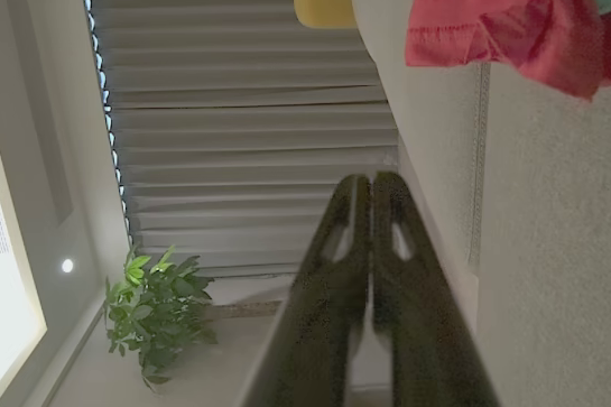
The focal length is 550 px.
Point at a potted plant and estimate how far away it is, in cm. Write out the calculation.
Position in the image: (158, 299)
Edge pixels: (157, 260), (164, 381)
Size in pixels = sqrt((164 - 157)^2 + (381 - 260)^2) = 121 px
True size ≈ 73.6 cm
Distance from the camera = focal length * true size / size in pixels = 550 * 73.6 / 121 = 334.5 cm
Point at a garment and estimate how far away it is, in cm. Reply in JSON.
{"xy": [502, 10], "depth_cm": 17.3}
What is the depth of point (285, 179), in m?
4.035
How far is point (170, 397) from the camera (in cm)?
317.6
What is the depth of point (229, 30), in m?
3.649
